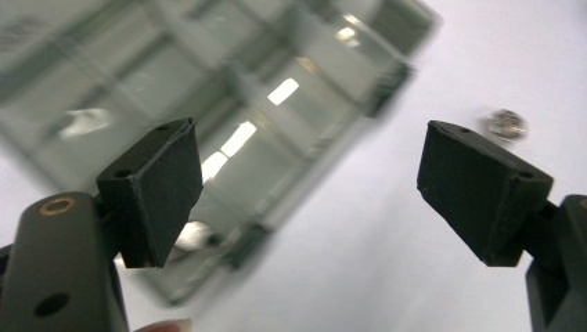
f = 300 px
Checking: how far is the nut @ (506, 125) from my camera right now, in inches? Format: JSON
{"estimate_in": 7.3}
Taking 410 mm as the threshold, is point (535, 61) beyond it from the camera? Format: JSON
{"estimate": false}
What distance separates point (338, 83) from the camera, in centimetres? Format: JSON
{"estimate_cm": 19.0}
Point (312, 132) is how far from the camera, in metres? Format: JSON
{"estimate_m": 0.186}
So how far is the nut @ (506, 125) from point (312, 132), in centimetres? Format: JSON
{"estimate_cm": 12.2}
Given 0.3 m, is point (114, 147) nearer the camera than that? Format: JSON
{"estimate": true}
